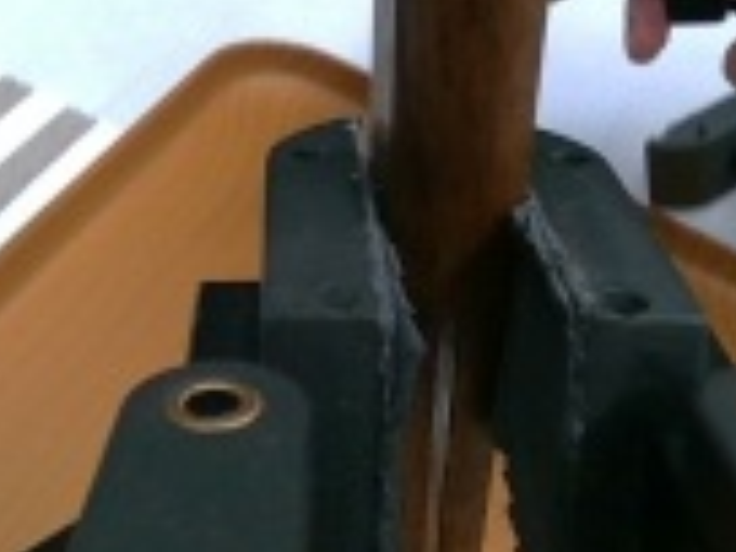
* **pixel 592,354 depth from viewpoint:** 8 centimeters
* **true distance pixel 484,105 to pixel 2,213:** 25 centimeters
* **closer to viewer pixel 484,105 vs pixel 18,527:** pixel 484,105
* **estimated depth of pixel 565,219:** 9 centimeters
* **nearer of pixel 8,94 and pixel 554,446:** pixel 554,446
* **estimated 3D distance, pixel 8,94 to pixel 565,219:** 29 centimeters
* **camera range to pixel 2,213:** 31 centimeters
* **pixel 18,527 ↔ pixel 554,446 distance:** 19 centimeters
